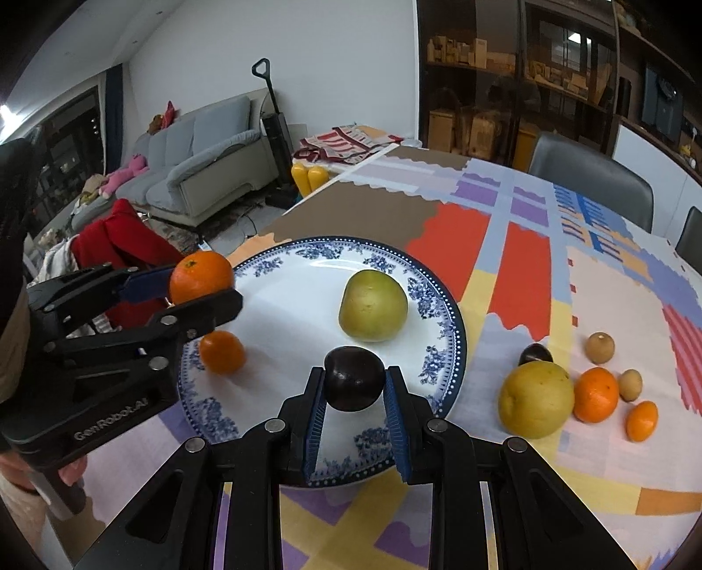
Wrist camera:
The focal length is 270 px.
**Please estimate how far the dark plum at pixel (353, 378) lies from the yellow pear at pixel (536, 399). No need to be exact.**
10 cm

**Is the dark plum at pixel (353, 378)'s width bigger than 1.2 cm? (yes/no)**
yes

**I need to know which of the yellow pear at pixel (536, 399) and the patchwork tablecloth at pixel (522, 272) is farther from the camera.**
the patchwork tablecloth

